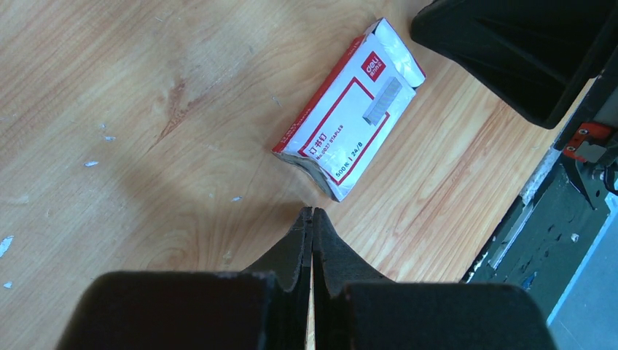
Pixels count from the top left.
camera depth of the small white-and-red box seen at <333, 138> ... 0.140 metres
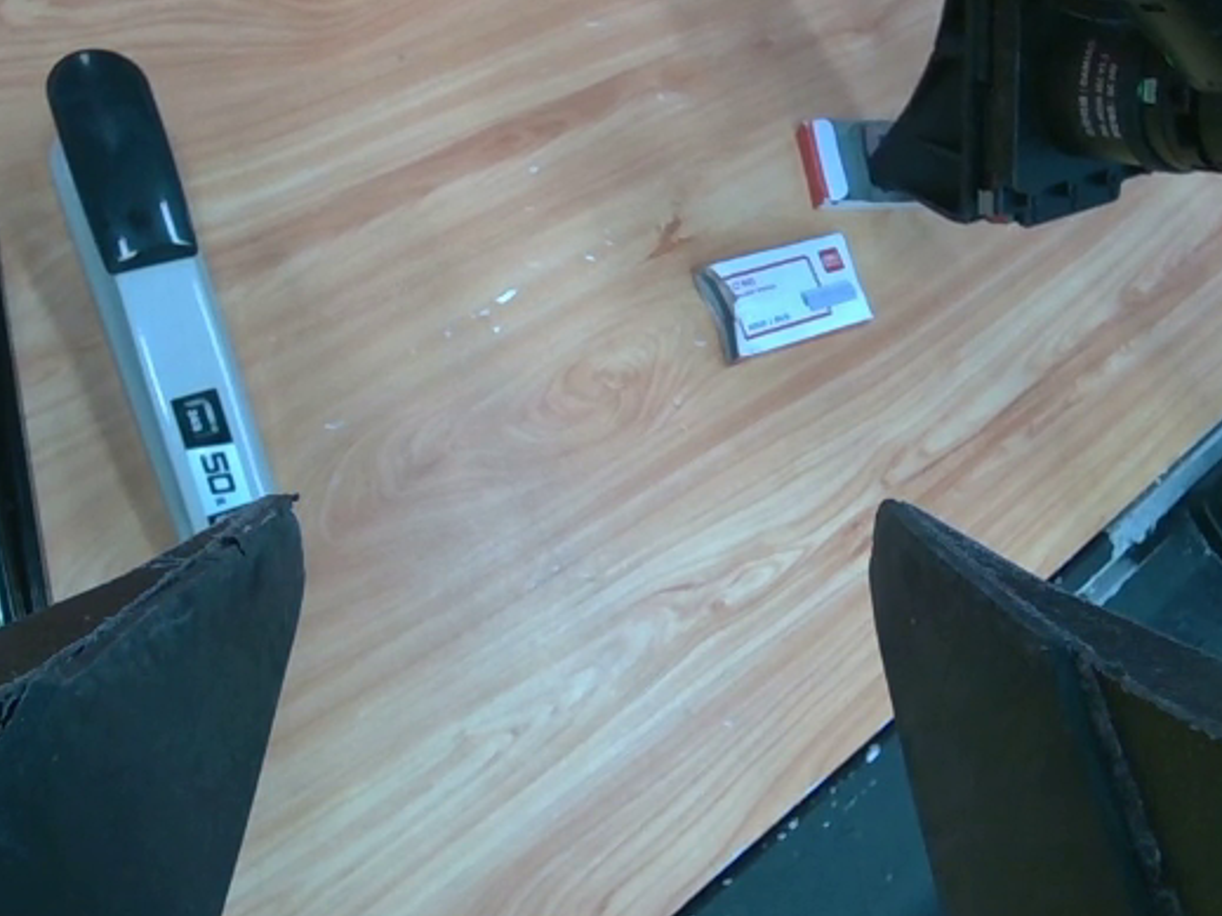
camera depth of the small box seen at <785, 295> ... 0.403 metres
